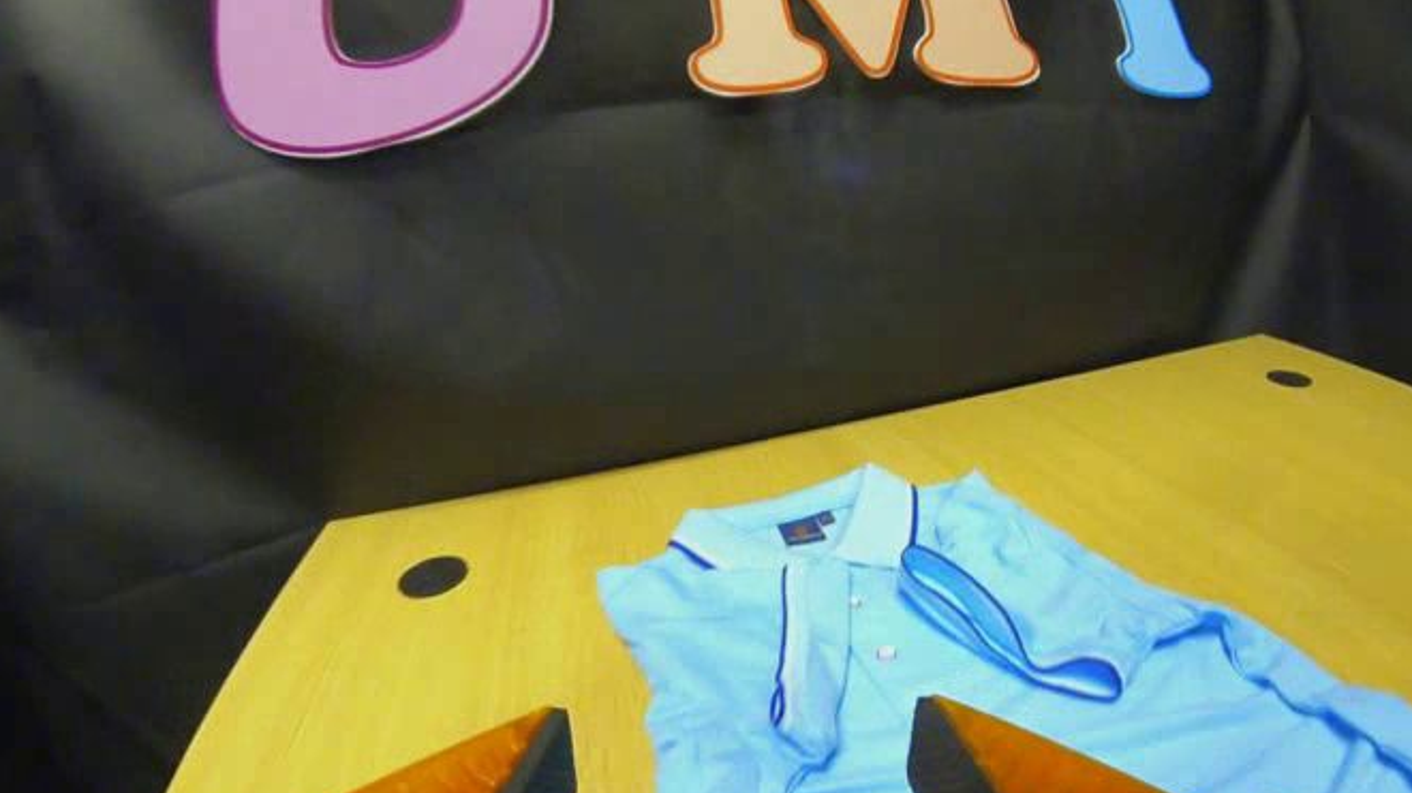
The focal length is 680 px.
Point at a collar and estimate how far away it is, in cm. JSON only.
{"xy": [728, 537], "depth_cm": 45.2}
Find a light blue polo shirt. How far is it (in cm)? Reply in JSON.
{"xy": [1015, 640], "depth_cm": 29.5}
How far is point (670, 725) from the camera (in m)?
0.295
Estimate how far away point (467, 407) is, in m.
0.534
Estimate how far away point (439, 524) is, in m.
0.524
